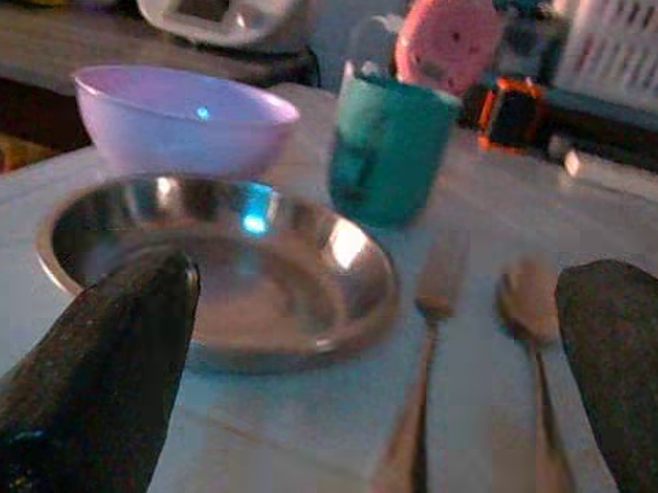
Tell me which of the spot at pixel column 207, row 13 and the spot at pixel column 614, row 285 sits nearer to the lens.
The spot at pixel column 614, row 285
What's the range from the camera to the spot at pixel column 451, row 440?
About 20.5cm
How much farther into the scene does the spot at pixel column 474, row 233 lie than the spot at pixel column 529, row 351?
About 14.0cm
